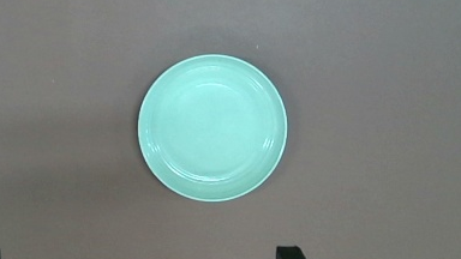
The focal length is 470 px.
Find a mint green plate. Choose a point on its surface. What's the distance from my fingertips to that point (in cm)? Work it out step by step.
Where the fingertips would meet: pixel (139, 255), depth ≈ 16.4 cm
Mint green plate: pixel (213, 115), depth ≈ 64.0 cm
Forward = object depth − fingertip depth = 64.0 − 16.4 = 47.6 cm
Right of the fingertips ≈ 7.0 cm
Down from the fingertips ≈ -2.0 cm
Straight-line distance = √(forward² + right² + down²) = √(47.6² + 7.0² + (-2.0)²) = 48.2 cm
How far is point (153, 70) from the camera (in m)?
0.640
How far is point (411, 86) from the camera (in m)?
0.637
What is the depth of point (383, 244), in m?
0.653
